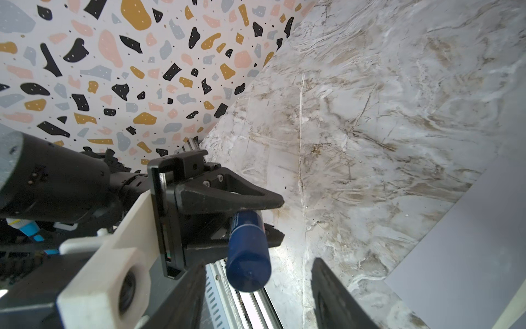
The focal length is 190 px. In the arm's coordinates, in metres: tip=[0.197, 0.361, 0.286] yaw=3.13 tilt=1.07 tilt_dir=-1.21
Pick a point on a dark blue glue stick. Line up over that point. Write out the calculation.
Dark blue glue stick: at (247, 250)
Spot straight below the gripper: (264, 268)
Error right in the image ~ -0.007 m
Error up in the image ~ 0.008 m
Image right, in the arm's axes = (cos(yaw), sin(yaw)) = (cos(3.13), sin(3.13)) = (-1.000, 0.012)
Image up, in the arm's axes = (-sin(yaw), cos(yaw)) = (-0.012, -1.000)
Move = error right * image right + error up * image up = -0.007 * (-1.000, 0.012) + 0.008 * (-0.012, -1.000) = (0.007, -0.008) m
Target = tip + move = (0.197, 0.361) + (0.007, -0.008) = (0.204, 0.353) m
Distance to move = sqrt(0.007**2 + (-0.008)**2) = 0.011 m
Lined up to begin with (within 0.02 m)? 0.011 < 0.02, so yes
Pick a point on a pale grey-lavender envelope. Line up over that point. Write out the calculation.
Pale grey-lavender envelope: at (469, 241)
Spot straight below the gripper: (264, 268)
Error right in the image ~ 0.148 m
Error up in the image ~ 0.027 m
Image right, in the arm's axes = (cos(yaw), sin(yaw)) = (cos(3.13), sin(3.13)) = (-1.000, 0.012)
Image up, in the arm's axes = (-sin(yaw), cos(yaw)) = (-0.012, -1.000)
Move = error right * image right + error up * image up = 0.148 * (-1.000, 0.012) + 0.027 * (-0.012, -1.000) = (-0.148, -0.025) m
Target = tip + move = (0.197, 0.361) + (-0.148, -0.025) = (0.049, 0.336) m
Distance to move = sqrt((-0.148)**2 + (-0.025)**2) = 0.150 m
Lined up to begin with (within 0.02 m)? 0.150 >= 0.02, so no
